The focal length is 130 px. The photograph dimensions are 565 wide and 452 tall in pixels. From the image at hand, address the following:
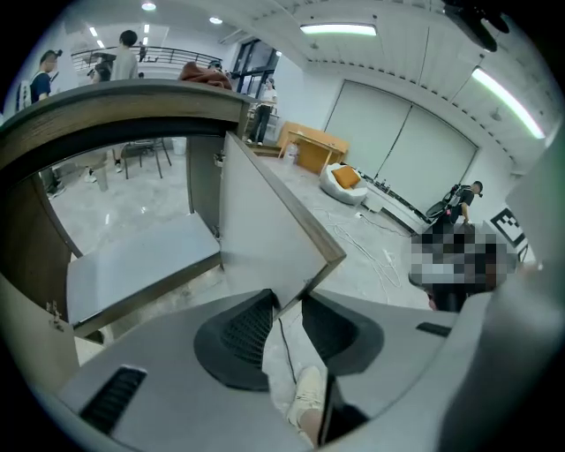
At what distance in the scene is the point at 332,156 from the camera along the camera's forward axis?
274.2 centimetres

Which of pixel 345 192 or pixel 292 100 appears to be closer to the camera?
pixel 345 192

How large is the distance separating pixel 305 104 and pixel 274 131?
122.1cm

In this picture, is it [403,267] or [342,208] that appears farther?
[342,208]

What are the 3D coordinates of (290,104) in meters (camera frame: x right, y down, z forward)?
(0.165, -3.480, 3.121)

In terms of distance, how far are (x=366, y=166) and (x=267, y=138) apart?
10.079 ft

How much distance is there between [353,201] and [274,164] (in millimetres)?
1705

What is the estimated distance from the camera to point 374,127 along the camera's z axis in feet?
7.667

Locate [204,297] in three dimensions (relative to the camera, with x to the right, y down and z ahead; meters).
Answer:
(-0.387, 0.356, 0.535)

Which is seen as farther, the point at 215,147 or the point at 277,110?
the point at 277,110

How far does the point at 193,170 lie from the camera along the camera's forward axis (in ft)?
1.737

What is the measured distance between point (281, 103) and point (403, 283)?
16.373ft

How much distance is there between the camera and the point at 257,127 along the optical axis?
2801mm

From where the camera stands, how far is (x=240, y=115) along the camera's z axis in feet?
0.815

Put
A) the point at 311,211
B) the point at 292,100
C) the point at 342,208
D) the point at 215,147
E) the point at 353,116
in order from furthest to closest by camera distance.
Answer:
the point at 292,100 → the point at 353,116 → the point at 342,208 → the point at 311,211 → the point at 215,147

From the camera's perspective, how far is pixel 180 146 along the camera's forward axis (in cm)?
166.7

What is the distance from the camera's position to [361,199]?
7.245ft

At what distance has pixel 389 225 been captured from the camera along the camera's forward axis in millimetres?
2175

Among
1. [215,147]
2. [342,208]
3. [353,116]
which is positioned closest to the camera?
[215,147]

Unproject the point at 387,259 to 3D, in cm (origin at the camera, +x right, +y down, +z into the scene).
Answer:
(117.3, 41.7, 129.3)

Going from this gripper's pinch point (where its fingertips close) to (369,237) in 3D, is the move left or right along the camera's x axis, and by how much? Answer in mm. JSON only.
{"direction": "right", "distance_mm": 1080}

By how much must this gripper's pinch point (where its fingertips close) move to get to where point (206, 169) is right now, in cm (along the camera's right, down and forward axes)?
(-28.9, -24.5, 30.5)

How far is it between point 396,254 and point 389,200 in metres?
1.491

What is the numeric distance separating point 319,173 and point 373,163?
1.350 m

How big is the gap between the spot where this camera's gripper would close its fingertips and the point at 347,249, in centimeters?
125.0

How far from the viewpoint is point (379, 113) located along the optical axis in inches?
84.42

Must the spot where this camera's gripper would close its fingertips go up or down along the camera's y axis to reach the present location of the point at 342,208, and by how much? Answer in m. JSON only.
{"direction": "up", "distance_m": 0.286}
